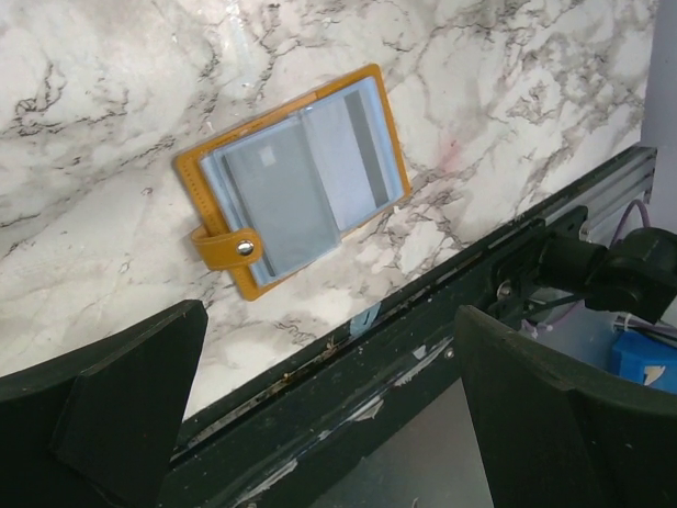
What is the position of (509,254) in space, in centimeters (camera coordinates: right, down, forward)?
(19.1, 0.0, 47.5)

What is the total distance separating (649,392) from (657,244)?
42.9 centimetres

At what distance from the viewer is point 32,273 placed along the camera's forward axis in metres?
0.212

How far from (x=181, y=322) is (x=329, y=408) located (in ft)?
0.880

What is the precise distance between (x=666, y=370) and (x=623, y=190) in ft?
1.260

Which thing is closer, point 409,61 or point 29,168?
point 29,168

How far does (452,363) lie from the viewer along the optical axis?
459 mm

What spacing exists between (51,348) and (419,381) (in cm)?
32.3

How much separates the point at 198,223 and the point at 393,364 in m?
0.237

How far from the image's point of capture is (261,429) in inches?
12.94

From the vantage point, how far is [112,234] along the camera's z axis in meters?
0.229

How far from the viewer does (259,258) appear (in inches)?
9.78

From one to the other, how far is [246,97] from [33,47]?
10.3 centimetres

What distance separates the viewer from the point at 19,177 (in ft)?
0.653

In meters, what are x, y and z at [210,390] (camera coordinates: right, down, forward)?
(-0.087, 0.092, 0.290)

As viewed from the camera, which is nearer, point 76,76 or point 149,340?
point 149,340

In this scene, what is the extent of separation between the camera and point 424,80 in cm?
33.7

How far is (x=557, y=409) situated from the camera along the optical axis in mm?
75

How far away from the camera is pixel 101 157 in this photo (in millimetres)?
217

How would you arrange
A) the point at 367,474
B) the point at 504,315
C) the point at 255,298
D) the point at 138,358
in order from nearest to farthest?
the point at 138,358, the point at 255,298, the point at 367,474, the point at 504,315

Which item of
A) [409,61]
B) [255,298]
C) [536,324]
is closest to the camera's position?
[255,298]

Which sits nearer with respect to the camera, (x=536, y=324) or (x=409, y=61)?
(x=409, y=61)

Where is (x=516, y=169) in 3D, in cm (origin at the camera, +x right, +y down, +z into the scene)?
(18.6, -8.8, 44.7)
